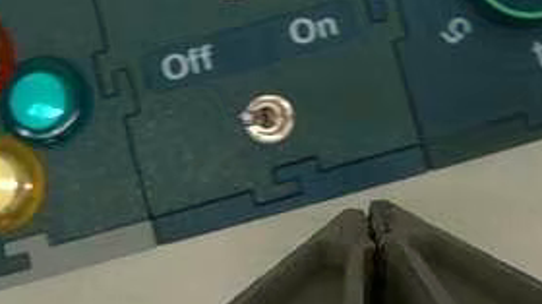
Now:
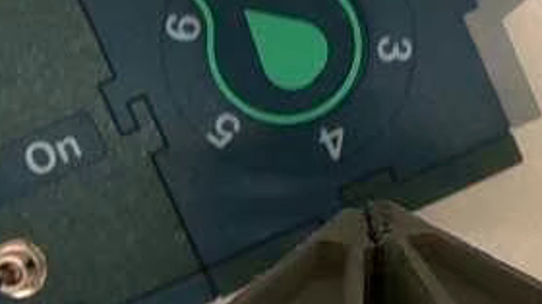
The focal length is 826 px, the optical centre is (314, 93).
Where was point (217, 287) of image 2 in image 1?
[432, 161]
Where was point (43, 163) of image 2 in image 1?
[304, 36]
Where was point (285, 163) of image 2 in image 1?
[504, 64]
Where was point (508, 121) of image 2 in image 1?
out of view
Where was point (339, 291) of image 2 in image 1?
on the gripper
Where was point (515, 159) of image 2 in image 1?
out of view
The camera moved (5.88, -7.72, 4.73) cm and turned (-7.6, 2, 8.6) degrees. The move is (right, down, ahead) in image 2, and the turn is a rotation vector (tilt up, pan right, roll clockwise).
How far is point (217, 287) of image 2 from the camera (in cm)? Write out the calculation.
Match in image 1: (432, 161)
Lens distortion: small
With the camera's turn undone = (432, 161) rotated by (7.6, -2, -8.6) degrees = (403, 35)
Parallax in y = 35 - 287 = -252 px
Pixels from centre = 35 - 93 = -58 px
Depth = (focal length * move down - pixels from centre * move ahead) / parallax = (826 * (-7.72) - (-58) * 4.73) / (-252) = (-6376.72 - (-274.34)) / (-252) = -6102.38 / (-252) = 24.2 cm
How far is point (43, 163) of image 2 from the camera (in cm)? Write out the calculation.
Match in image 1: (304, 36)
Lens distortion: small
With the camera's turn undone = (304, 36) rotated by (7.6, -2, -8.6) degrees = (258, -71)
Parallax in y = -71 - 163 = -234 px
Pixels from centre = -71 - 93 = -164 px
Depth = (focal length * move down - pixels from centre * move ahead) / parallax = (826 * (-7.72) - (-164) * 4.73) / (-234) = (-6376.72 - (-775.72)) / (-234) = -5601 / (-234) = 23.9 cm
